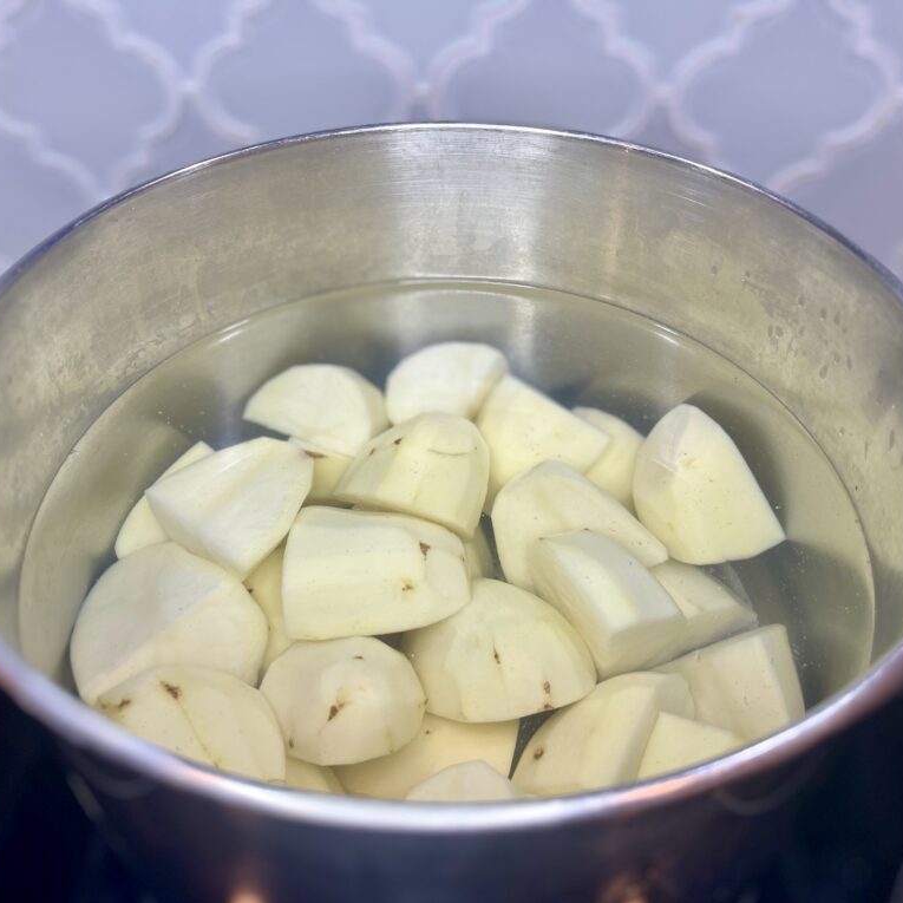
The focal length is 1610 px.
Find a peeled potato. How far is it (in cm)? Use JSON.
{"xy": [164, 621], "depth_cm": 40.8}
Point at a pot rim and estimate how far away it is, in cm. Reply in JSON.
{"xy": [391, 812], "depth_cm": 29.8}
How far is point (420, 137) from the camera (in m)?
0.436
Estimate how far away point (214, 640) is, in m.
0.411
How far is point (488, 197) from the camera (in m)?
0.458
